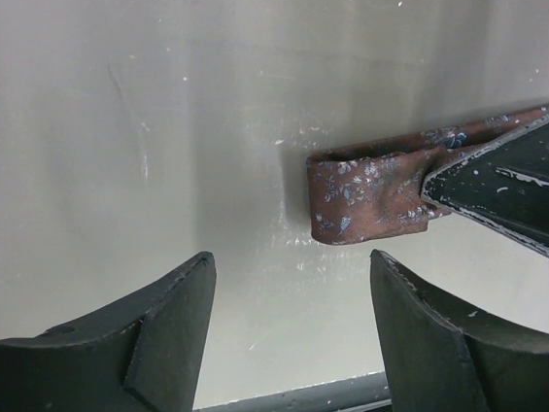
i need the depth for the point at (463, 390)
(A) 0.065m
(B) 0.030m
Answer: A
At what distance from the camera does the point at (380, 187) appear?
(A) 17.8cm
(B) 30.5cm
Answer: A
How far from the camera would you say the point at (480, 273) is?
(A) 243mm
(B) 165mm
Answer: A
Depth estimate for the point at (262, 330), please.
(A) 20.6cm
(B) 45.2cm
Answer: A
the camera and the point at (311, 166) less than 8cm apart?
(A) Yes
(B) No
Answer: B
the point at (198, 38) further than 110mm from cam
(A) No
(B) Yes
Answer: B
